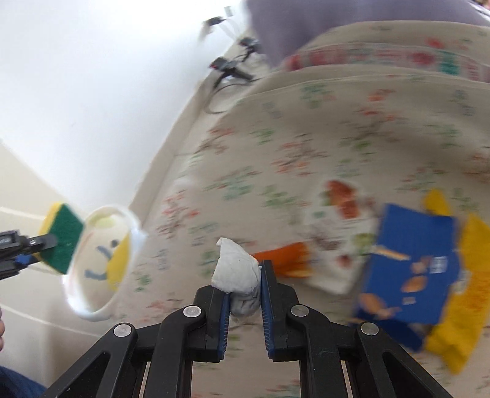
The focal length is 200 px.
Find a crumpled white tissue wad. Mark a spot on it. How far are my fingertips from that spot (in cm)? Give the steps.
Where the fingertips would meet: pixel (247, 259), depth ≈ 12.9 cm
Crumpled white tissue wad: pixel (235, 269), depth ≈ 9.7 cm
Ahead = object depth - fingertip depth = 9.7 - 12.9 = -3.2 cm
Right of the fingertips ≈ -0.6 cm
Down from the fingertips ≈ -0.4 cm
Straight-line distance = √(ahead² + right² + down²) = √((-3.2)² + (-0.6)² + (-0.4)²) = 3.3 cm
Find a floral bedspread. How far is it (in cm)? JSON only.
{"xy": [306, 137], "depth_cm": 21.1}
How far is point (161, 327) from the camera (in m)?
0.06
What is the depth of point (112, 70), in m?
0.43
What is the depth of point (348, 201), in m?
0.16
